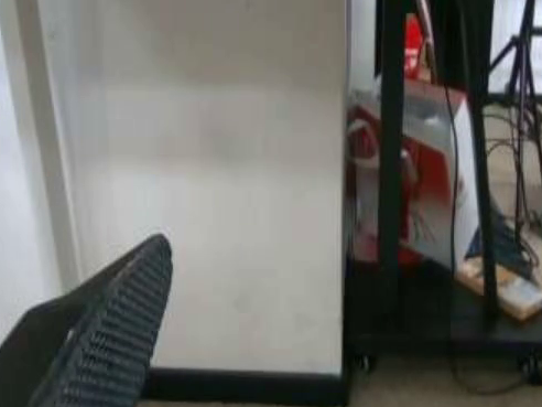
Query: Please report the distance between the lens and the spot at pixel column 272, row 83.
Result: The camera is 81.3 centimeters from the spot at pixel column 272, row 83.
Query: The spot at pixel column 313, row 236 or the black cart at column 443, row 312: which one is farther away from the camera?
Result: It's the black cart at column 443, row 312.
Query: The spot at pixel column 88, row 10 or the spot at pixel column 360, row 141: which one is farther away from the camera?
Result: I'd go with the spot at pixel column 360, row 141.
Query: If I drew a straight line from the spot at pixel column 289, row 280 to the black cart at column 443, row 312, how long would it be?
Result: Approximately 33.1 centimeters.
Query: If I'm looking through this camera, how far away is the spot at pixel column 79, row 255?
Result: About 94.6 centimeters.
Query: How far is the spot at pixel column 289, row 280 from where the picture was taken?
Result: Depth: 89.9 centimeters.
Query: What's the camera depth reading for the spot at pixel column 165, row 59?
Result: The camera is 82.8 centimeters from the spot at pixel column 165, row 59.
